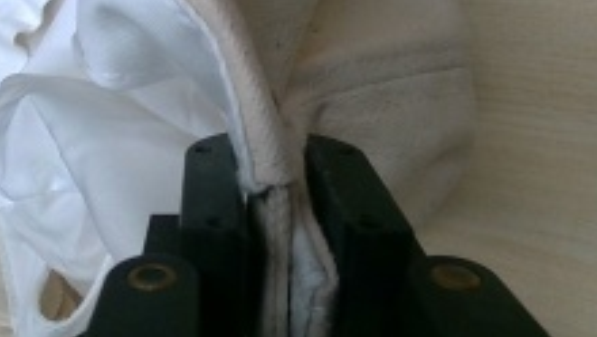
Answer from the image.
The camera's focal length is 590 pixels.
- How far do you reckon the spot at 500,126 is from the spot at 261,142 (metres)?
= 0.106
- Find the distance between the spot at 538,254 and the camera. I need it in metres.
= 0.170
- Could you estimate how far the spot at 500,126 is from the camera (metres)?
= 0.170
